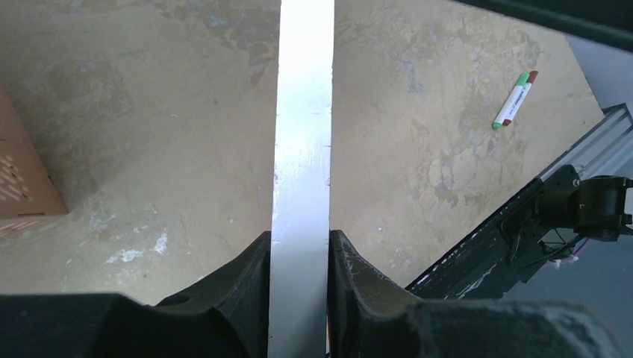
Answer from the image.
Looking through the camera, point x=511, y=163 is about 55.2 centimeters away.
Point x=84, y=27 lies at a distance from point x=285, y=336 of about 45.2 centimeters.
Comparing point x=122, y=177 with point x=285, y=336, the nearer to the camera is point x=285, y=336.
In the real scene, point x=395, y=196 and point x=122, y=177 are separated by 36.7 centimeters, point to point.
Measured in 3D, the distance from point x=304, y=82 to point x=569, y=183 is 65.1 centimeters.
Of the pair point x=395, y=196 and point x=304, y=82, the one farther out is point x=395, y=196.
